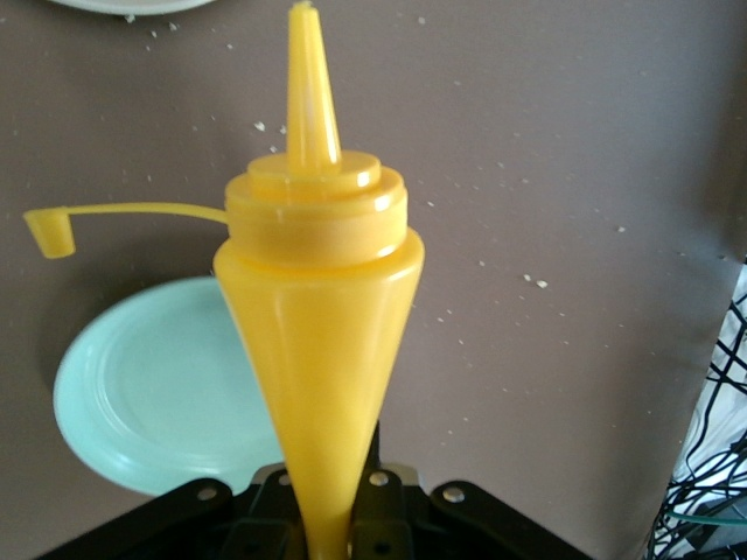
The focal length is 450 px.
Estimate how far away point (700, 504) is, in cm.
65.8
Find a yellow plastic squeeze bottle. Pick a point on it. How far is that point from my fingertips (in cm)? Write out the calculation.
Where the fingertips would meet: at (346, 446), depth ≈ 16.4 cm
Yellow plastic squeeze bottle: at (318, 263), depth ≈ 8.4 cm
Ahead = object depth - fingertip depth = 8.4 - 16.4 = -8.0 cm
Right of the fingertips ≈ 0.0 cm
Down from the fingertips ≈ -6.3 cm
Distance = √(ahead² + right² + down²) = √((-8.0)² + 0.0² + (-6.3)²) = 10.2 cm
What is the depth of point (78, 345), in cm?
26.0
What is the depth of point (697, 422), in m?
0.57
